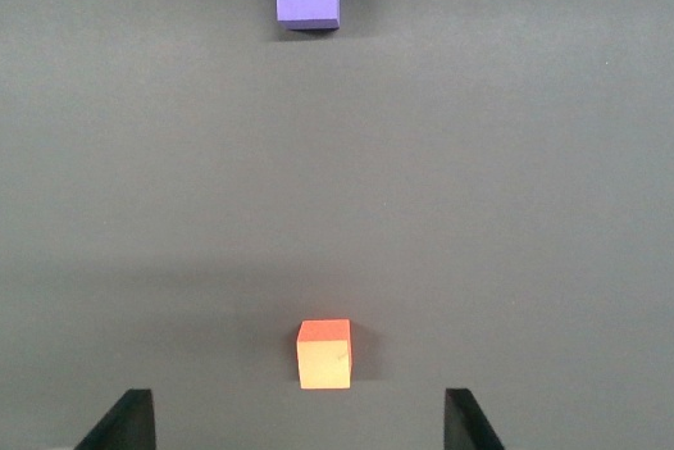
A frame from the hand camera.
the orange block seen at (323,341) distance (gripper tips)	16.9 inches
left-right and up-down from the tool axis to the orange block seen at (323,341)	right: 0.6 inches / down: 4.7 inches
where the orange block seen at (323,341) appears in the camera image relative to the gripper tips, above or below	above
